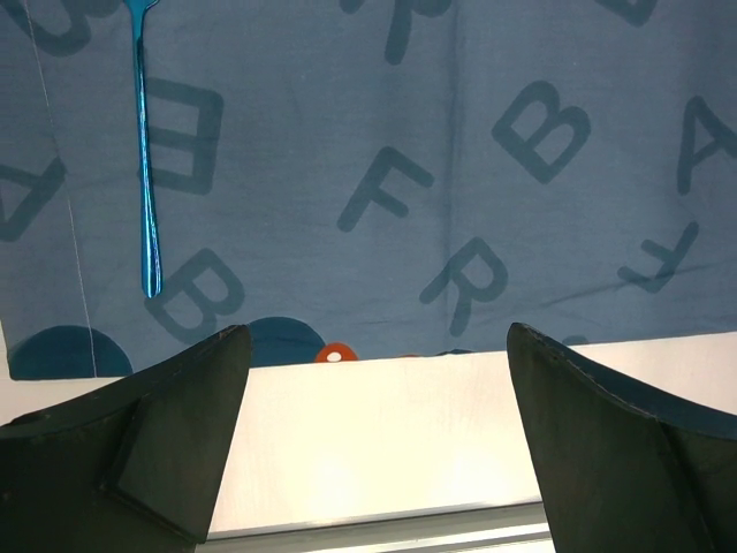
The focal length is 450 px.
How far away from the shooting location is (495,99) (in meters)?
0.261

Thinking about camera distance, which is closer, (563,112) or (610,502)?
(610,502)

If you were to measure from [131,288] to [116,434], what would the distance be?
223mm

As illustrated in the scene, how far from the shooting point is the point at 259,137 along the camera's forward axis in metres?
0.254

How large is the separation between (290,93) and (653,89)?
21.9 cm

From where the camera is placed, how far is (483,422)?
339 mm

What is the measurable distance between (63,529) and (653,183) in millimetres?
338

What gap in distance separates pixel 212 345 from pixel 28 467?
0.065 meters

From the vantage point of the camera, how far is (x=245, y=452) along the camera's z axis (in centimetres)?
32.0

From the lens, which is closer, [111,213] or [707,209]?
[111,213]

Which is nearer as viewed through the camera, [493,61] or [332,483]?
[493,61]

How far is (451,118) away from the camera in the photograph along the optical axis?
26.1 cm

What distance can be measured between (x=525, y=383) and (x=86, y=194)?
9.92 inches

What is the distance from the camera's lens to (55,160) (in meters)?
0.245

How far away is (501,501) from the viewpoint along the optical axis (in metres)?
0.367

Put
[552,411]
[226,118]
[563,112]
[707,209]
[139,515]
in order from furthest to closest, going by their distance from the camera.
[707,209] → [563,112] → [226,118] → [552,411] → [139,515]

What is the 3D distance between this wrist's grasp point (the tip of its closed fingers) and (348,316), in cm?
14.5

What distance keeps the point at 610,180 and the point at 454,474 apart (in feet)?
0.798

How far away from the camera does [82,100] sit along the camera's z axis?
0.777 ft

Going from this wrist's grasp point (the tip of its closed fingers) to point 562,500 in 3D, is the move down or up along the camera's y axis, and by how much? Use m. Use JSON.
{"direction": "down", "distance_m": 0.034}

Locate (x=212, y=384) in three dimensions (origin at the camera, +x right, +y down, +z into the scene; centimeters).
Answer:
(-4.2, 2.8, 11.7)

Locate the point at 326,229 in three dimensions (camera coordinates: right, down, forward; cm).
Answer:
(-2.9, -2.9, 27.4)

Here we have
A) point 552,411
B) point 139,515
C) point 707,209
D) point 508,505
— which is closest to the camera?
point 139,515

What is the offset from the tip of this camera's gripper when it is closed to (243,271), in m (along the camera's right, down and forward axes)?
(-0.081, -0.023, 0.128)

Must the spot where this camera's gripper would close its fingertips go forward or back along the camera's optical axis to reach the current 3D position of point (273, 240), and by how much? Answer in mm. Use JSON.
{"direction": "forward", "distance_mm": 124}

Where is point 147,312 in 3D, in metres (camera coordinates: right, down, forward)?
(-0.140, 0.022, 0.277)

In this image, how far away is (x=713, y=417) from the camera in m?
0.073
